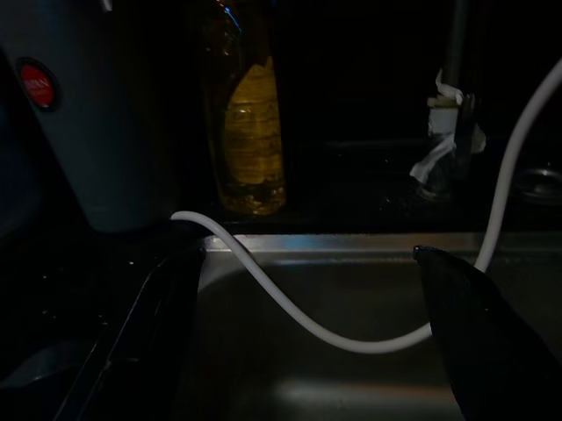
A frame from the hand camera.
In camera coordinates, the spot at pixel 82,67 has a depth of 321 millimetres.
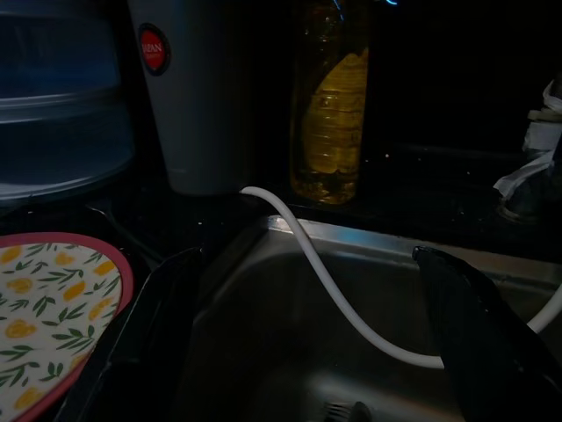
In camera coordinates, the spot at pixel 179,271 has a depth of 89 millimetres.
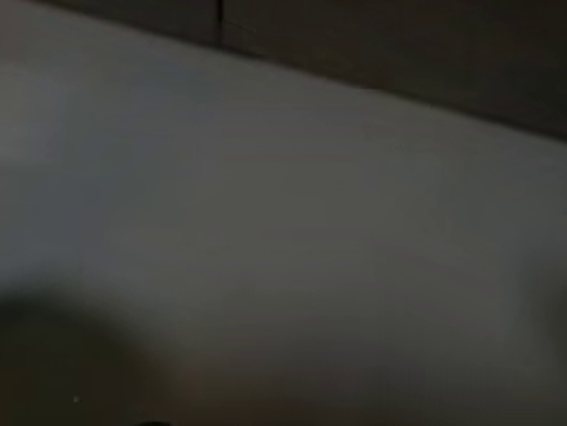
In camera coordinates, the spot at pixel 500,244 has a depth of 682 millimetres.
